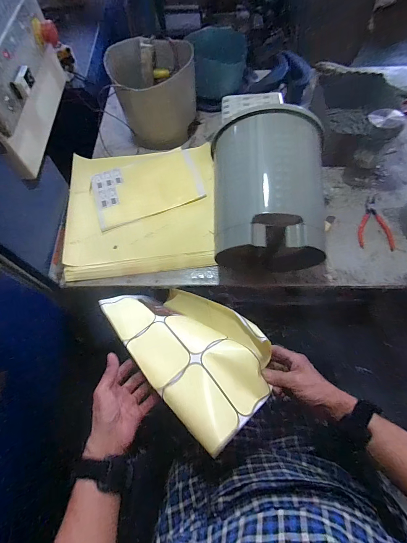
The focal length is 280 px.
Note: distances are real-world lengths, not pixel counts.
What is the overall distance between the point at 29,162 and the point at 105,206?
0.21 meters

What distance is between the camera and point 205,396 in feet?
1.35

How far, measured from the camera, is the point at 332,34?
1.41 m

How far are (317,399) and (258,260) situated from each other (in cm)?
31.3

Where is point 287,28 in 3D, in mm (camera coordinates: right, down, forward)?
(456, -1321, 1464)

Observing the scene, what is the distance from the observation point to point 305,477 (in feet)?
1.30

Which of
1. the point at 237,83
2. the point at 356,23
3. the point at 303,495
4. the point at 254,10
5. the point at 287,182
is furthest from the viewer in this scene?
the point at 254,10

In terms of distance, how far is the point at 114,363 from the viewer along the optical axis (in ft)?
1.41

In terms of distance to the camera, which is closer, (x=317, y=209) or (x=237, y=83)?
(x=317, y=209)

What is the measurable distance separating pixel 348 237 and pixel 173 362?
0.51 m

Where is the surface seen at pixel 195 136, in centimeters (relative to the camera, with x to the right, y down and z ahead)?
(-2.3, -40.7, 82.6)

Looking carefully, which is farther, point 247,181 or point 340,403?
point 247,181

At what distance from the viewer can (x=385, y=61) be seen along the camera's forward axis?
2.00 meters

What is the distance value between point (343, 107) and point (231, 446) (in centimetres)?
93.9

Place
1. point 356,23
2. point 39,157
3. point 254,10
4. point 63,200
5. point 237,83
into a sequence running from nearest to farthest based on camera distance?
point 39,157, point 63,200, point 237,83, point 356,23, point 254,10

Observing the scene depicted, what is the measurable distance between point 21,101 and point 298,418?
764mm

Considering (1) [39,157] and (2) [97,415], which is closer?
(2) [97,415]

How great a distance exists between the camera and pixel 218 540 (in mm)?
278

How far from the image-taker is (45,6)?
1268 mm

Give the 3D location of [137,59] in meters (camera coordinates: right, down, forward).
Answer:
(-0.177, -0.571, 0.725)

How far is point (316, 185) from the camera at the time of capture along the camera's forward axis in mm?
516

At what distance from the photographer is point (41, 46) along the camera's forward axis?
573mm

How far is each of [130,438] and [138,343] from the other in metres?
0.14
